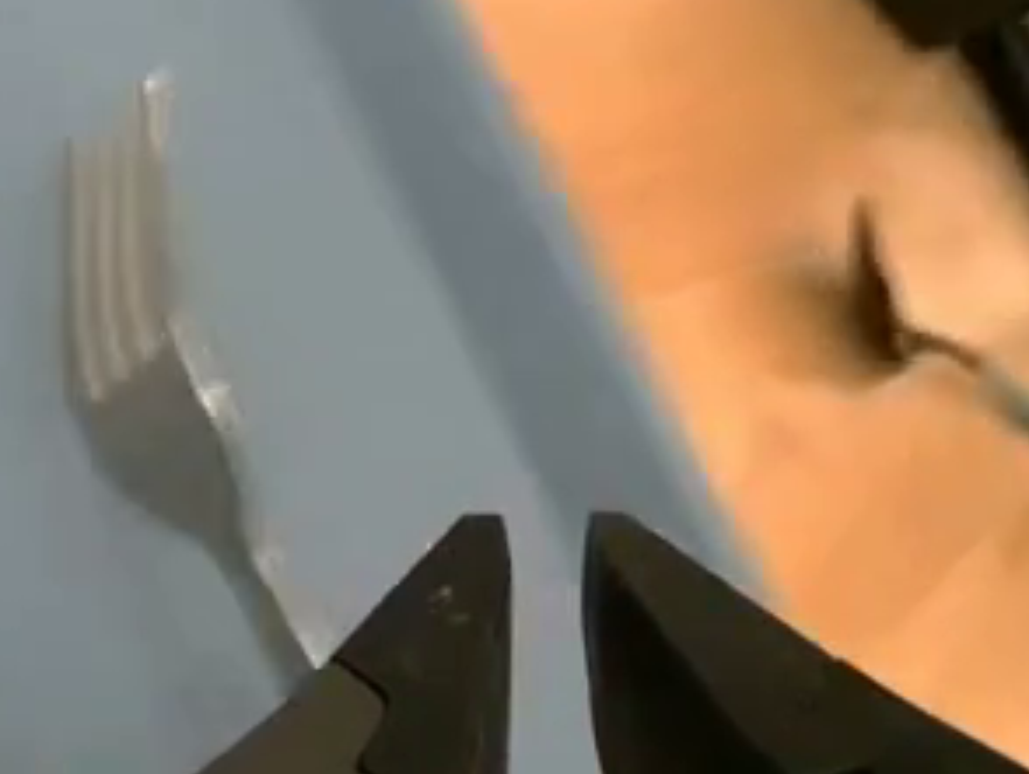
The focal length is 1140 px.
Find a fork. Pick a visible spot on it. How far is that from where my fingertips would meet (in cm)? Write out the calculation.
Where the fingertips would meet: pixel (540, 585), depth ~ 11.0 cm
Fork: pixel (152, 394), depth ~ 16.0 cm
Forward = object depth - fingertip depth = 16.0 - 11.0 = 5.0 cm
Right of the fingertips ~ -5.0 cm
Down from the fingertips ~ -1.8 cm
Total distance = sqrt(forward**2 + right**2 + down**2) = sqrt(5.0**2 + (-5.0)**2 + (-1.8)**2) = 7.3 cm
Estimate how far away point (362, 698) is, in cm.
7.0
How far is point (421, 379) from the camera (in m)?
0.20
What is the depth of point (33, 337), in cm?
15.7
